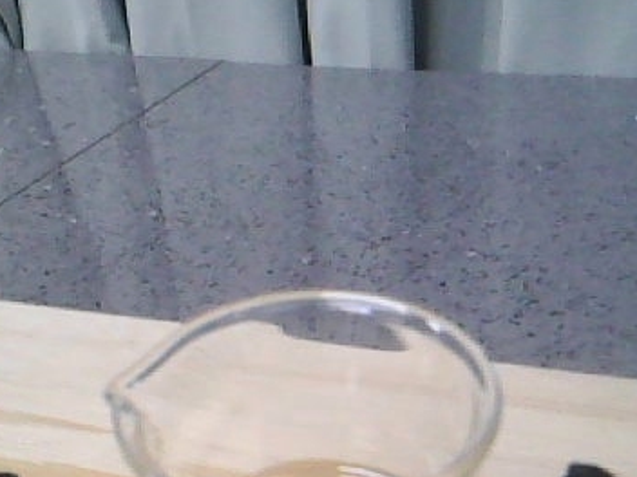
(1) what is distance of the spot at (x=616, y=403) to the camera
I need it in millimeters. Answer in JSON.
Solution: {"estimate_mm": 200}
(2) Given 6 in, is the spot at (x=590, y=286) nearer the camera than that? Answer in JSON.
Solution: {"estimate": false}
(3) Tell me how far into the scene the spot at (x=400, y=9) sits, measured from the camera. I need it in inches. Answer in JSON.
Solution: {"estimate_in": 20.0}
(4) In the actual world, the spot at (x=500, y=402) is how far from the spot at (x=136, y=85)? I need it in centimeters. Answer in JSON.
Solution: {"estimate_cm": 37.9}
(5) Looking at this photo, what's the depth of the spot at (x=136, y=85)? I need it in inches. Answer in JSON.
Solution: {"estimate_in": 20.4}
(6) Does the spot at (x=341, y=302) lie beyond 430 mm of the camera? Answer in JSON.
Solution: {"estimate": false}
